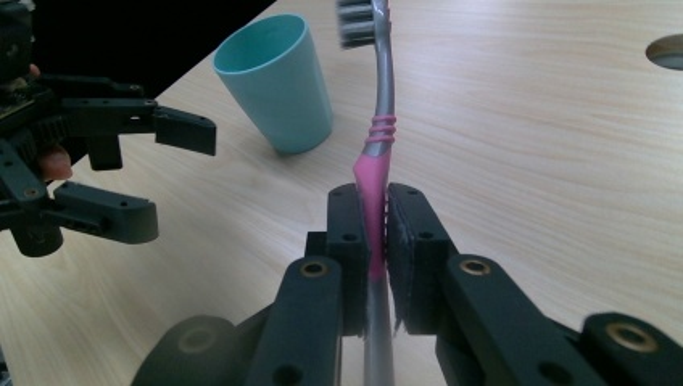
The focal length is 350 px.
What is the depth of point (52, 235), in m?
0.23
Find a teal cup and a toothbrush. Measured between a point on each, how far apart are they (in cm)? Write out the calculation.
Teal cup: pixel (266, 66), depth ≈ 26.3 cm
Toothbrush: pixel (360, 21), depth ≈ 11.2 cm
Gap in the image plane ≈ 7.4 cm
Depth gap = 26.3 - 11.2 = 15.1 cm
Straight-line distance = sqrt(gap in the image plane^2 + depth gap^2) = sqrt(7.4^2 + 15.1^2) = 16.8 cm
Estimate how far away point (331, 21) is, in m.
0.49
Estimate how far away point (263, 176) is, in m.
0.34
